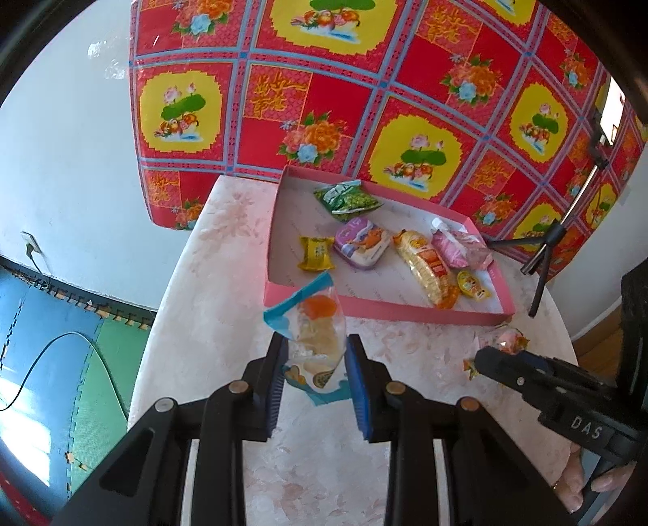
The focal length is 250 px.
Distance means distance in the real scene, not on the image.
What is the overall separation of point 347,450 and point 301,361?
90mm

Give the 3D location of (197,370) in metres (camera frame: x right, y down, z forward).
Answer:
(-0.079, 0.063, 0.145)

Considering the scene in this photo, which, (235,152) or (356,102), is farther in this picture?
(235,152)

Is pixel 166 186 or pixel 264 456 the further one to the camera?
pixel 166 186

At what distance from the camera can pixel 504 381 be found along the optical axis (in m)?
0.11

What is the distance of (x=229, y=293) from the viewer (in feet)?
0.61

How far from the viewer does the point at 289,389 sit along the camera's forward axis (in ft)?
0.51

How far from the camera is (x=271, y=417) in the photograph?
72 mm

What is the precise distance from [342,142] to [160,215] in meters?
0.29

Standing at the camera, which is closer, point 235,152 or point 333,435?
point 333,435

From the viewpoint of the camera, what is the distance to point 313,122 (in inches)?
9.30

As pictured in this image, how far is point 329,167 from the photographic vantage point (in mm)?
281

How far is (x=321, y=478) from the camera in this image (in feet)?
0.40

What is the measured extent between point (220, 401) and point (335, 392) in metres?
0.06

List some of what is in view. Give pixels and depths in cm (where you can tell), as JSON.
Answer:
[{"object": "purple tin", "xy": [363, 242], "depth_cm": 23.6}, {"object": "green pea packet", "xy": [348, 200], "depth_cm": 25.8}, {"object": "clear snack bag", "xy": [318, 344]}, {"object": "pale tabletop", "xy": [227, 259], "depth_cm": 20.6}, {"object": "pink pouch", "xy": [460, 247], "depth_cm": 25.1}, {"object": "pink tray", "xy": [389, 310], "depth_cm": 19.1}]

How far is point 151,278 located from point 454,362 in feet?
1.89

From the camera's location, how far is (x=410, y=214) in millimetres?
320

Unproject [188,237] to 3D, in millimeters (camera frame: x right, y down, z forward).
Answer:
(-210, -65, 373)
